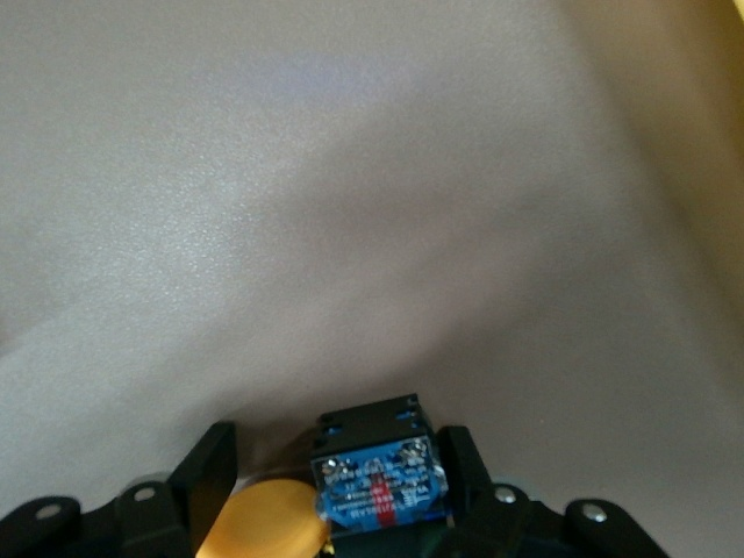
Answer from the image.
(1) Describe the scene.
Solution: A pale grey surface with soft shadows fills most of the view, with a blurry tan area along the right side. At the bottom edge are black gripper parts, a boxy black and blue item with white and red markings, and a rounded yellow object.
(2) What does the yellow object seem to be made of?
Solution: It looks like smooth plastic.
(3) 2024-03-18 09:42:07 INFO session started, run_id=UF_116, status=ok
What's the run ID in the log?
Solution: The run ID is UF_116.
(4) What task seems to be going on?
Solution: Possibly handling a small boxy item
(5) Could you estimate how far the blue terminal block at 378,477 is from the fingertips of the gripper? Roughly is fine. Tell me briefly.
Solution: Distance is 43 millimetres.
